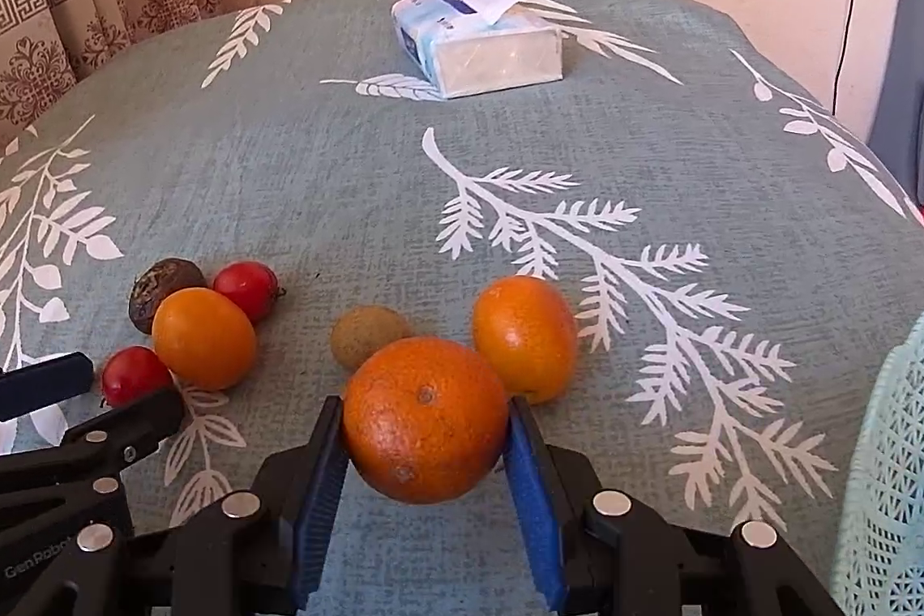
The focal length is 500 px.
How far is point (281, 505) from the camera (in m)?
0.08
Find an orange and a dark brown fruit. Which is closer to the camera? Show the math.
Orange: at (425, 415), depth ≈ 10.2 cm
Dark brown fruit: at (168, 276), depth ≈ 20.0 cm
Depths: 10.2 < 20.0
Closer: orange
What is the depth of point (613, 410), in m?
0.16
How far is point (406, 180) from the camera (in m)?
0.26
